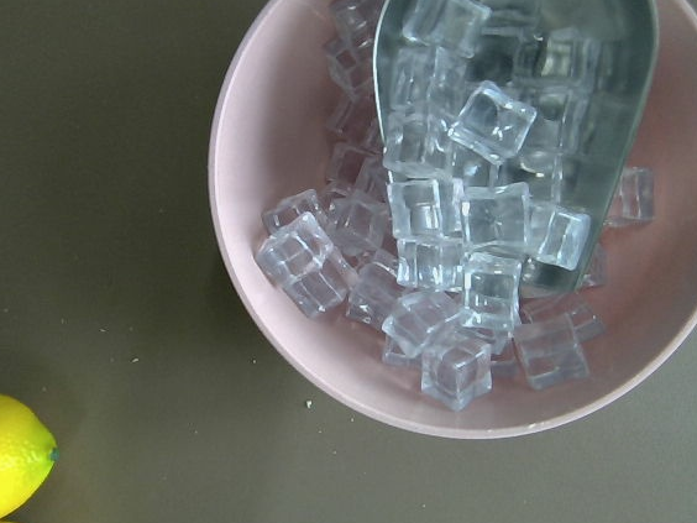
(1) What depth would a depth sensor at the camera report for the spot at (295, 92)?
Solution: Approx. 26.3 centimeters
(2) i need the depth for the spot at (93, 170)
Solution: Approx. 31.7 centimeters
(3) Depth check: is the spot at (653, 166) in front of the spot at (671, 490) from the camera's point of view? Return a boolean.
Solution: True
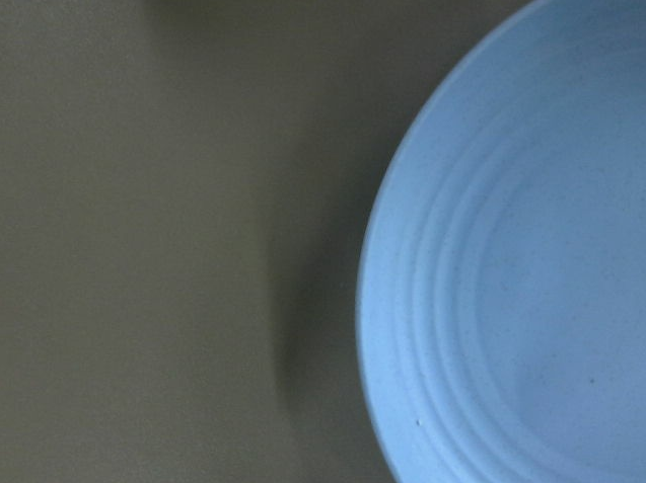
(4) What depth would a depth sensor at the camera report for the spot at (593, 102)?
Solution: Approx. 16.7 centimeters
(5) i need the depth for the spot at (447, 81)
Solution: Approx. 14.1 centimeters
